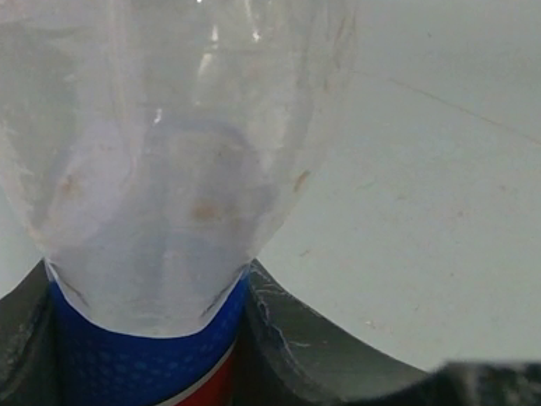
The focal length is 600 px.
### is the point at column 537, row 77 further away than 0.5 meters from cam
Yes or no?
No

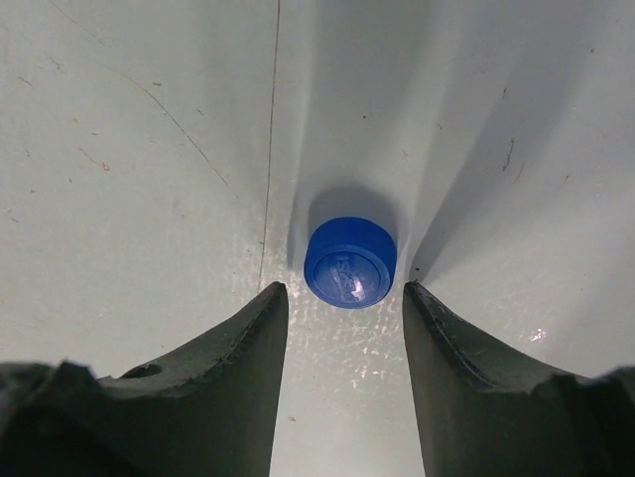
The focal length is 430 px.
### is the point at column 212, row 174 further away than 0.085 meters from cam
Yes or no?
Yes

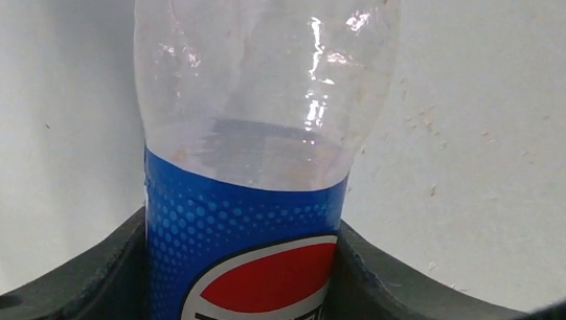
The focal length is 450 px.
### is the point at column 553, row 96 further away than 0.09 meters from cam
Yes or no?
Yes

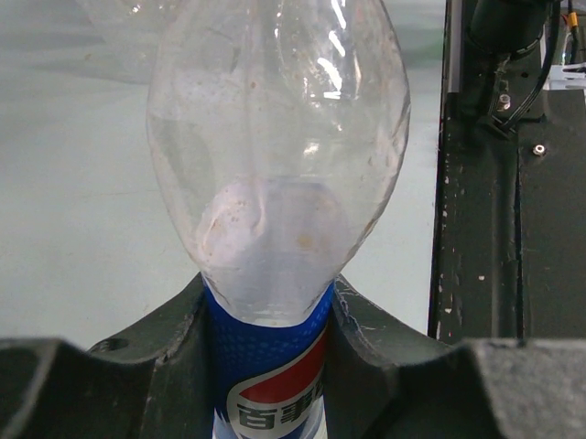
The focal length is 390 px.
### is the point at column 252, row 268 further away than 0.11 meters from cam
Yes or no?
No

